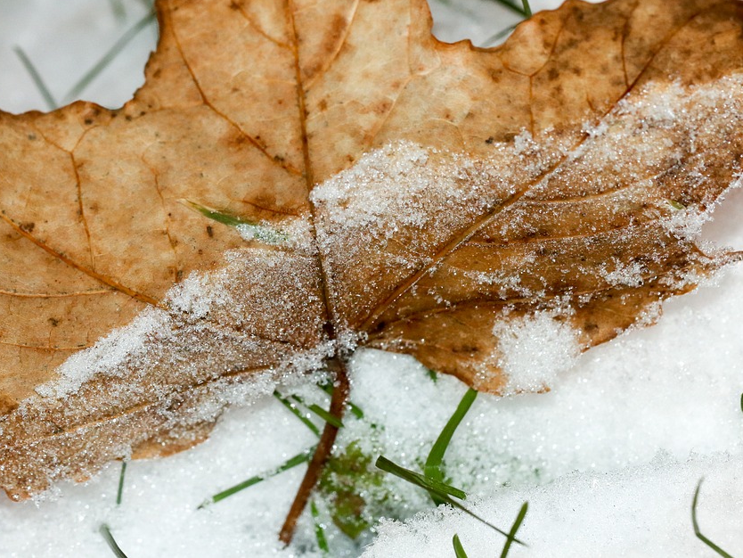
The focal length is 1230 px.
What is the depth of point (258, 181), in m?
0.12
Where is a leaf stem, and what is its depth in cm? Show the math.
Location: (319, 451)
Edge pixels: (288, 542), (345, 364)
Size in the image = sqrt((345 - 288)^2 + (542 - 364)^2) = 187 px
Physical size: about 2.0 cm
Distance = focal length * physical size / size in the image = 1230 * 2.0 / 187 = 13.2 cm
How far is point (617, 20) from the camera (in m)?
0.12
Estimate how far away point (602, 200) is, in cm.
12.3
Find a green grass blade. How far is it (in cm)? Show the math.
Location: (437, 491)
Edge pixels: (378, 456), (526, 543)
Size in the image = sqrt((526 - 378)^2 + (543 - 456)^2) = 172 px
Physical size: about 1.8 cm
Distance = focal length * physical size / size in the image = 1230 * 1.8 / 172 = 12.9 cm
